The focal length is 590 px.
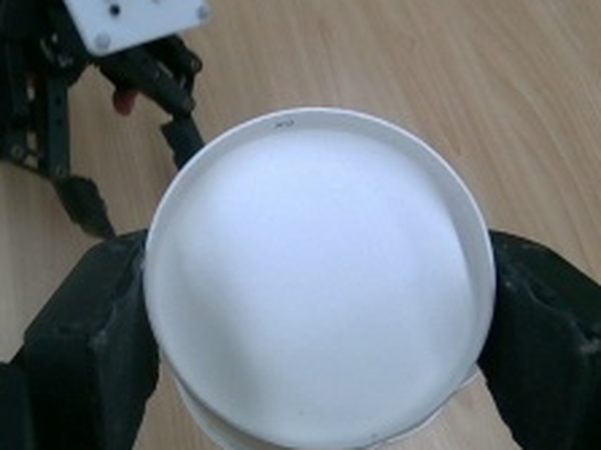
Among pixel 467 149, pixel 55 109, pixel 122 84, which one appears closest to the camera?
pixel 55 109

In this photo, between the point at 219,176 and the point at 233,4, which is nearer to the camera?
the point at 219,176

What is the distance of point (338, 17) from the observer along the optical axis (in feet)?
1.535

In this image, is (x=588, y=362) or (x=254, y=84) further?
(x=254, y=84)

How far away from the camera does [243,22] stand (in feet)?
1.516

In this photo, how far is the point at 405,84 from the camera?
445 millimetres

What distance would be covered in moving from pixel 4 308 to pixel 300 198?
0.340m

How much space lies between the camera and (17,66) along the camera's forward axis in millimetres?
261

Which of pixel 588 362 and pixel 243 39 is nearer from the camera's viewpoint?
pixel 588 362

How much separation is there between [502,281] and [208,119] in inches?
14.24

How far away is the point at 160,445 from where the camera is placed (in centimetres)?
33.9

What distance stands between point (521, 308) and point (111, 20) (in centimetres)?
21.1

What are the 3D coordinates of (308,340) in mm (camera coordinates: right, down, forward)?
(1, 17, 85)

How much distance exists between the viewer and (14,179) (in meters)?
0.401

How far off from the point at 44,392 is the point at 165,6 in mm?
213

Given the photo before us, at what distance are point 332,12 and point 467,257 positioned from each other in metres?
0.419

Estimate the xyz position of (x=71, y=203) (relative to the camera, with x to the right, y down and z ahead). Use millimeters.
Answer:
(-114, -11, 286)

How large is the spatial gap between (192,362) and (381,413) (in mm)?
28

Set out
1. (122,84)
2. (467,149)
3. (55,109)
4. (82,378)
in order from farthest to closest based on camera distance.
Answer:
(467,149) → (122,84) → (55,109) → (82,378)

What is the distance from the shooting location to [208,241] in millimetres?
88

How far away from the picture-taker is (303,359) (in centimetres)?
8.4

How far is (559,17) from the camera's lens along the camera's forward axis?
1.564 feet

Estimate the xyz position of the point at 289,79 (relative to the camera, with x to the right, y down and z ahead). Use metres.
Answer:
(-0.009, -0.109, 0.444)
